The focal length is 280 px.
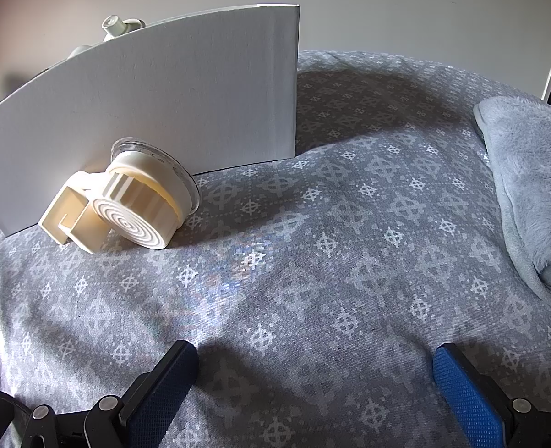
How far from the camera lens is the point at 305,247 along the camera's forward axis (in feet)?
0.446

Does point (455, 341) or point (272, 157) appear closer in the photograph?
point (455, 341)

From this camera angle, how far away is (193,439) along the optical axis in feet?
0.258

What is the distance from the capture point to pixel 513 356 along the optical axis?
8.1 cm

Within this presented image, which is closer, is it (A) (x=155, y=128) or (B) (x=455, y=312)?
(B) (x=455, y=312)

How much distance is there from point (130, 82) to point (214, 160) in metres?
0.081

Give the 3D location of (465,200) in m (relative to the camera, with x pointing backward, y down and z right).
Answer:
(-0.152, -0.019, 0.120)

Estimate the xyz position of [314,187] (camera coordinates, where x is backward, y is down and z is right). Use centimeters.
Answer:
(-16.6, -2.2, 2.3)

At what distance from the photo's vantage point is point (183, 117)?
163 millimetres

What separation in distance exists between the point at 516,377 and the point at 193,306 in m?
0.150

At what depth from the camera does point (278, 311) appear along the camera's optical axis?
4.49 inches

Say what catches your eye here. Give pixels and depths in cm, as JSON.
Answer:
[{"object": "box", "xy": [152, 118], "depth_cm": 15.7}, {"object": "grey fluffy cloth", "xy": [546, 191], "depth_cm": 10.0}, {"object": "holder", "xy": [124, 209], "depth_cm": 11.8}]

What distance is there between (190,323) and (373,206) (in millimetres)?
112

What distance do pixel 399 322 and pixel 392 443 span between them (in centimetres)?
5.0

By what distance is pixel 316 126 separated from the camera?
223mm

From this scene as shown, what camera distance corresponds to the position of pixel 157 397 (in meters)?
0.070

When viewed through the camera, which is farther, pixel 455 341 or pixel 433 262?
pixel 433 262

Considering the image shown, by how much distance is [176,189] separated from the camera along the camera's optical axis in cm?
13.1
